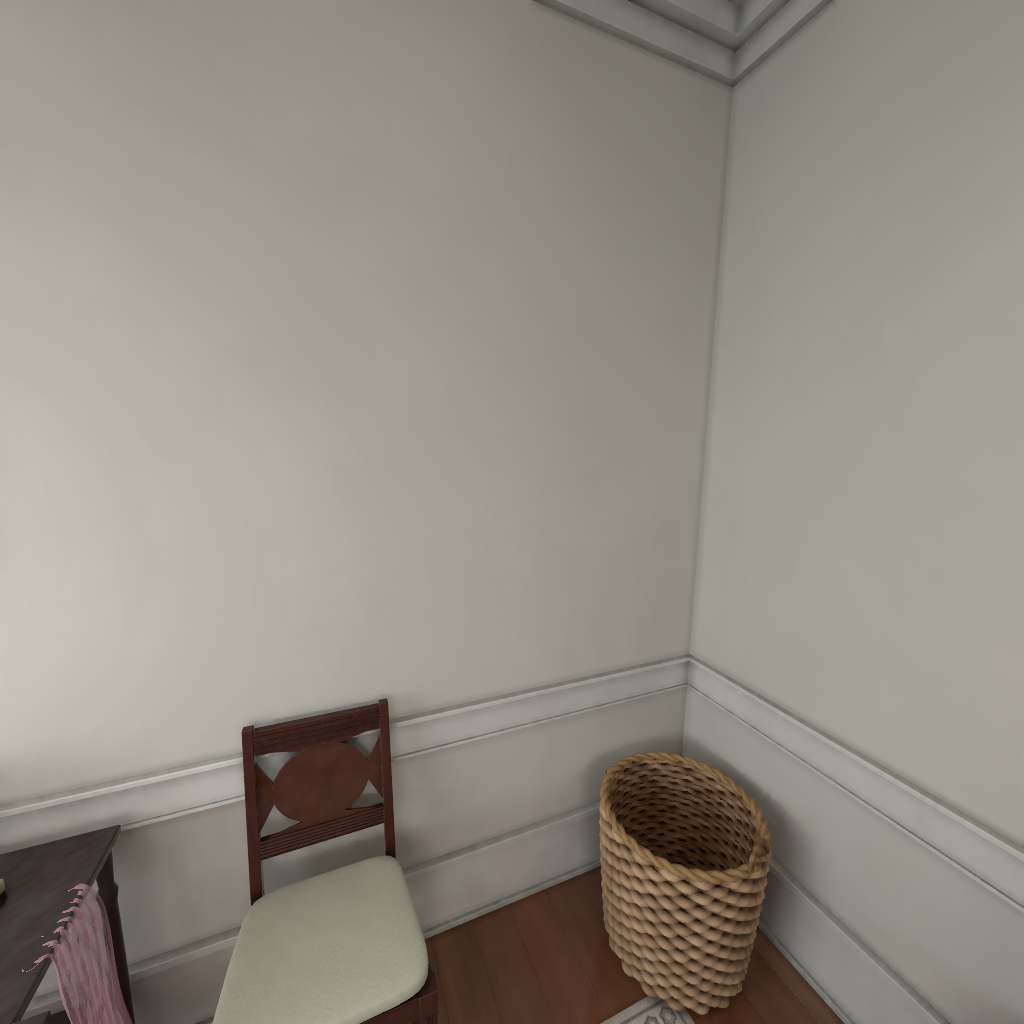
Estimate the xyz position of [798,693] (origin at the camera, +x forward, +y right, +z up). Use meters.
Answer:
(1.380, 0.899, -0.570)

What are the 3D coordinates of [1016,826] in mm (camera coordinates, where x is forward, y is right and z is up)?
(945, 1084, -676)

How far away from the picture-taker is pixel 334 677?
126.3 centimetres

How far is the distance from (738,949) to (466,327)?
1.944m

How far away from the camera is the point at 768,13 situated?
1.317m

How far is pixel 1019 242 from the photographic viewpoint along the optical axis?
90.1 cm

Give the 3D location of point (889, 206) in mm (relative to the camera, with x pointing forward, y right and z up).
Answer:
(1102, 946, 766)

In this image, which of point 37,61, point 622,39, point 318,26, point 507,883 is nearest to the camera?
point 37,61

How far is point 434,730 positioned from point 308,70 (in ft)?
5.868

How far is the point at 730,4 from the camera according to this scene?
136.1 centimetres

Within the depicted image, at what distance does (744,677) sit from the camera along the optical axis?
156.1 cm

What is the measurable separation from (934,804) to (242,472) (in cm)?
186.8

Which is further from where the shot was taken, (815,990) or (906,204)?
(815,990)

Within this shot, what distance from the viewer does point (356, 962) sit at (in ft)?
3.254

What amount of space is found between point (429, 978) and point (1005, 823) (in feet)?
4.346

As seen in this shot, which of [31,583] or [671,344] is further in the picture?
[671,344]

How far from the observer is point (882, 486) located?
3.754ft

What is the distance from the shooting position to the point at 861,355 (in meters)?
1.175

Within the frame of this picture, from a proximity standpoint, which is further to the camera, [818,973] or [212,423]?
[818,973]

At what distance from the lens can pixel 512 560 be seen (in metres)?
1.429

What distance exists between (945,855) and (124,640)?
2030 millimetres

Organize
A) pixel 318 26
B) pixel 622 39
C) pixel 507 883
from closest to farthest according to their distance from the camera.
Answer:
1. pixel 318 26
2. pixel 622 39
3. pixel 507 883

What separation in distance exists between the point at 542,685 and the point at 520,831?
0.544 meters
